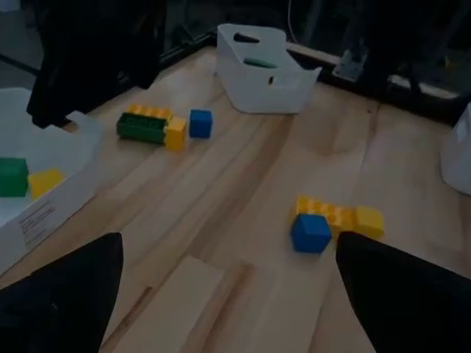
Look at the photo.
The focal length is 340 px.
Compared with the spot now at the image centre, does the blue cube located at (310, 230) slip out of the picture later or earlier when the camera turns right?
Answer: later
Placing a thin print of this photo face down on a lightbox and looking down through the paper, which side would the green block located at (8, 170) appear on: left or right?
Answer: right
If this photo were printed on clear film and viewed from the front, would the blue cube located at (310, 230) be on the right or left of the green block located at (8, 170)?
Answer: right
If I slice the image with a vertical cut through the gripper, which piece, left or right, would contain the yellow block located at (44, 181)?
Answer: left
